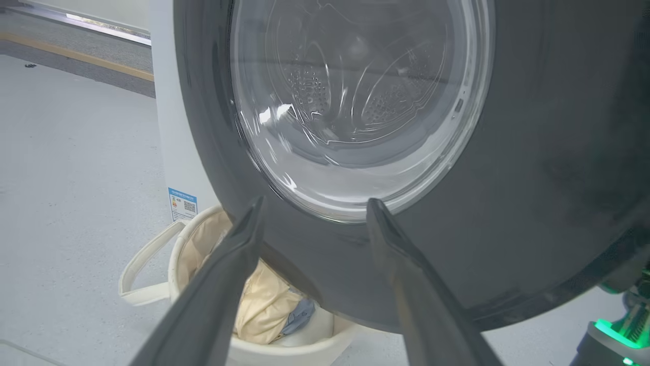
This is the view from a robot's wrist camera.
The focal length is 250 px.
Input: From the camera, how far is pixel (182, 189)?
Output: 54.4 centimetres
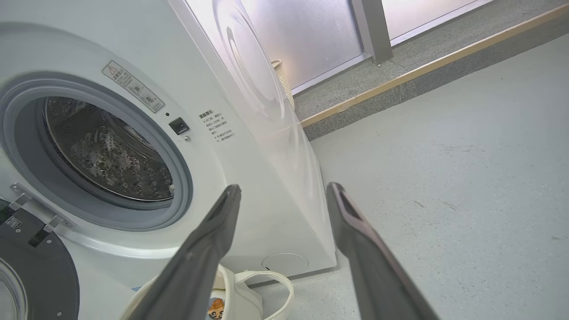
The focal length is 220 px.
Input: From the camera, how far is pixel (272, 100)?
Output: 50.8 centimetres
